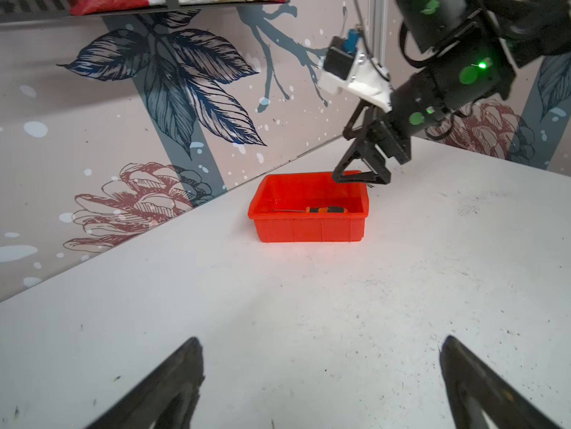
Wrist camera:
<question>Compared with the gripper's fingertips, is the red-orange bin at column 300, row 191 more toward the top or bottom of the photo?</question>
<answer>top</answer>
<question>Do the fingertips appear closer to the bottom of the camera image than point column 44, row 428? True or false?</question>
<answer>false</answer>
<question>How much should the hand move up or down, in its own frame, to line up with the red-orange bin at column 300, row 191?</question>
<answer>down by 10.4 cm</answer>
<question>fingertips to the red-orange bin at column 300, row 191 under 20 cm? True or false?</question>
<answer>false</answer>
